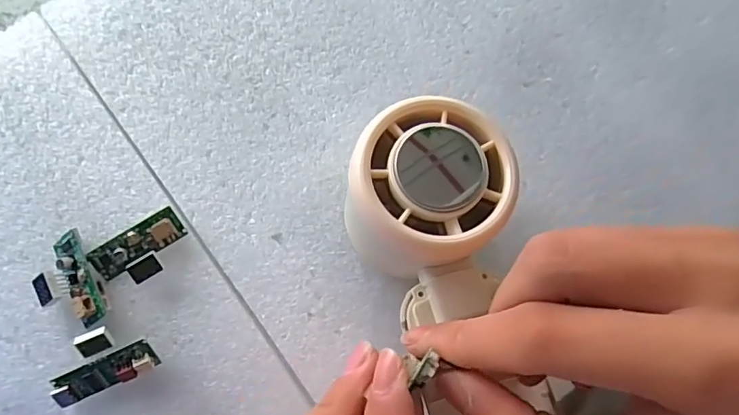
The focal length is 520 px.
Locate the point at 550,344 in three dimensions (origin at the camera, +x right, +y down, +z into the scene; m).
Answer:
(0.046, 0.035, 0.133)

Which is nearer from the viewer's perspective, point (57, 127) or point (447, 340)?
point (447, 340)

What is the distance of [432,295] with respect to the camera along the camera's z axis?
7.04 inches

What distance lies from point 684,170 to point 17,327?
29.0cm

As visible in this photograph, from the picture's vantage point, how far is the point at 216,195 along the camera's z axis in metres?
0.218

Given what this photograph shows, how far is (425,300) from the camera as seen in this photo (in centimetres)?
17.9

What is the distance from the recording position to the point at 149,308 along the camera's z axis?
0.206 metres

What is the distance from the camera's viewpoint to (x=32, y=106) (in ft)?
0.731

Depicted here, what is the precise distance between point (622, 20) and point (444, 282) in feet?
0.541

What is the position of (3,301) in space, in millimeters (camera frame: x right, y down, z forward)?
(-151, 39, 204)

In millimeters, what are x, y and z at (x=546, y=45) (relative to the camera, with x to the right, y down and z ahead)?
(81, -75, 244)

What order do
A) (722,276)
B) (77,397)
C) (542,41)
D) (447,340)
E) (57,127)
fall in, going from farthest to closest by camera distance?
(542,41), (57,127), (77,397), (447,340), (722,276)

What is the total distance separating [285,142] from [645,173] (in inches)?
6.23

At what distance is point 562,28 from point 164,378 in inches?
9.23

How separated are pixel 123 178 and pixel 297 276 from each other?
87mm

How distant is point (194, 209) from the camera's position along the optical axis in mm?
216

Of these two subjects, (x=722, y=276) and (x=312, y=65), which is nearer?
(x=722, y=276)

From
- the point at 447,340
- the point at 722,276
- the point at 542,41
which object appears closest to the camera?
the point at 722,276

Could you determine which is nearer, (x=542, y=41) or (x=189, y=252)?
(x=189, y=252)

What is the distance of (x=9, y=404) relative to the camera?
0.196m

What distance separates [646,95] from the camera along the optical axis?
0.243 metres

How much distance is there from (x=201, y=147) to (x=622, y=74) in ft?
0.636

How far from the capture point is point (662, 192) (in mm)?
231
